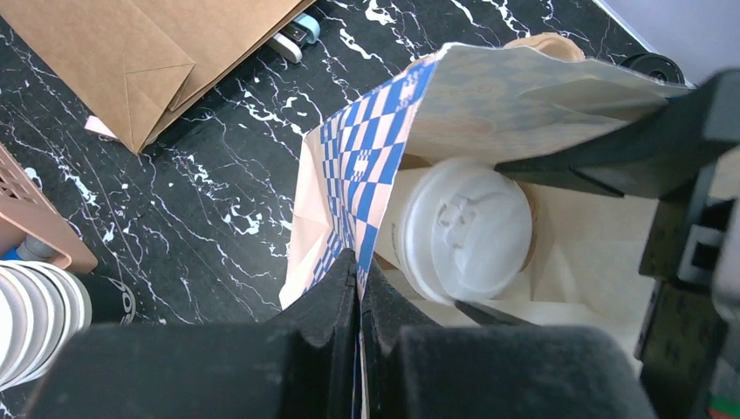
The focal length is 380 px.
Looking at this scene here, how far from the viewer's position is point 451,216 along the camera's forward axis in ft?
0.663

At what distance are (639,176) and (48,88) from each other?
0.554 metres

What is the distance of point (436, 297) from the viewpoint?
0.210m

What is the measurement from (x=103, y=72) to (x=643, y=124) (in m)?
0.463

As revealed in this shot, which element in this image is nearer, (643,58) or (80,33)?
(80,33)

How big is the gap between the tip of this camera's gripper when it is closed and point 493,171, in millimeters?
107

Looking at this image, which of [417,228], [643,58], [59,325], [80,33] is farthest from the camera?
[643,58]

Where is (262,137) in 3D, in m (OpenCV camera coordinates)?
(-0.116, -0.087, 0.432)

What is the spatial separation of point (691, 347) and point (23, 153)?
1.844ft

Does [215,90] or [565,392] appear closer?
[565,392]

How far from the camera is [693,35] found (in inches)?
19.10

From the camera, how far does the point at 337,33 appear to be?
18.23 inches

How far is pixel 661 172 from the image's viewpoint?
139mm

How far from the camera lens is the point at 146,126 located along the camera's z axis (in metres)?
0.376

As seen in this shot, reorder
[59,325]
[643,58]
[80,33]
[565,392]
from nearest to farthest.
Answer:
[565,392]
[59,325]
[80,33]
[643,58]

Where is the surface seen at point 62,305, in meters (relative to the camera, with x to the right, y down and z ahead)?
(-0.215, 0.066, 0.266)

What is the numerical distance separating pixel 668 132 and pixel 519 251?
0.388ft

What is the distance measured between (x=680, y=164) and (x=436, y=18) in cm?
42.2

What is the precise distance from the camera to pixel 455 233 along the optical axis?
0.205 meters

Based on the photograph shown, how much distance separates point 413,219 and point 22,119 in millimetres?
469

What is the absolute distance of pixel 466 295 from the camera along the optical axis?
0.696 ft

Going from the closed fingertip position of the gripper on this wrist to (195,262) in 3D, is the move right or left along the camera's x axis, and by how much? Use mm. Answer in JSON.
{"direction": "left", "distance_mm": 178}

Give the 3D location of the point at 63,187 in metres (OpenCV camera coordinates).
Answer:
(-0.325, -0.028, 0.403)

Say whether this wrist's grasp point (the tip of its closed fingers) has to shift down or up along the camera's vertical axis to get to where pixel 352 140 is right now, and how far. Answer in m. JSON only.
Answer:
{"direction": "up", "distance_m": 0.044}

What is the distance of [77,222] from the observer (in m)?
0.399

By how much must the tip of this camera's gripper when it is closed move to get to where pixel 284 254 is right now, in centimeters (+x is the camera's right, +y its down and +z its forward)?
(-8.4, 2.7, 26.2)

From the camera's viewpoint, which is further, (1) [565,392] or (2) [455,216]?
(2) [455,216]
